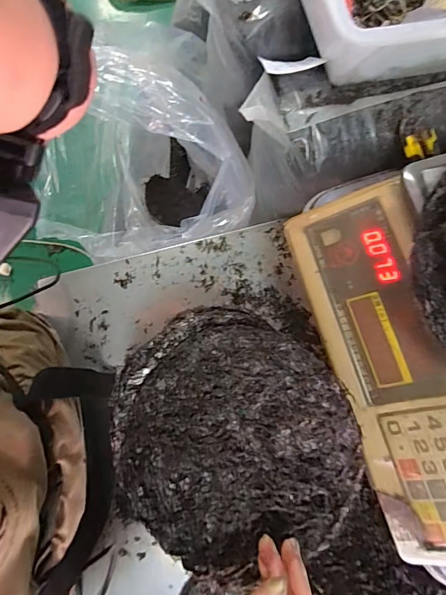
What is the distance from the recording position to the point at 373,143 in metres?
0.471

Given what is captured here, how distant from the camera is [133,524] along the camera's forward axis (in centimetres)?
56.1

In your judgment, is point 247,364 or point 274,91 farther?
point 274,91

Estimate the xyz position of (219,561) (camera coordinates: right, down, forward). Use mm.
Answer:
(-5, 205, 369)

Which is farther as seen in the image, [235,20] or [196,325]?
[235,20]

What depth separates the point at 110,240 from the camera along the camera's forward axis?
2.245ft

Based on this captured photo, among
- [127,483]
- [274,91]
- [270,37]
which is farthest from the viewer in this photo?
[270,37]

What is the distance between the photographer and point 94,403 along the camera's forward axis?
58.2cm

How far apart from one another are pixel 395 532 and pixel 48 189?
34.73 inches

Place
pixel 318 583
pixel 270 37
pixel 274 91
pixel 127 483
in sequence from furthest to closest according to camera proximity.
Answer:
1. pixel 318 583
2. pixel 270 37
3. pixel 274 91
4. pixel 127 483

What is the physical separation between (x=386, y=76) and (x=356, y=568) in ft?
1.994

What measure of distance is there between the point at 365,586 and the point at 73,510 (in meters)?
0.381

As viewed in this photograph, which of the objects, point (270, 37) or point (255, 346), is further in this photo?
point (270, 37)

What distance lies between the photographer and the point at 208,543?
0.367 meters

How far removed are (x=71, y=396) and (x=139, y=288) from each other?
0.661 feet

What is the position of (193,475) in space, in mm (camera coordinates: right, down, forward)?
(-27, 142, 370)

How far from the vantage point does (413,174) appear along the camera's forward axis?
345 mm

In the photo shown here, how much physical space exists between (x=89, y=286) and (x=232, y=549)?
1.232ft

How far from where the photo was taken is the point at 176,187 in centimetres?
99.8

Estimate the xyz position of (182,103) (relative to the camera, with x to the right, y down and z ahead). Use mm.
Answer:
(-63, -300, 548)

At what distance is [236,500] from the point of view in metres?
0.376

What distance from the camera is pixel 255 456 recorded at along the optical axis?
0.379 m

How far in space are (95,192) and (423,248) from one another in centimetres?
77.9
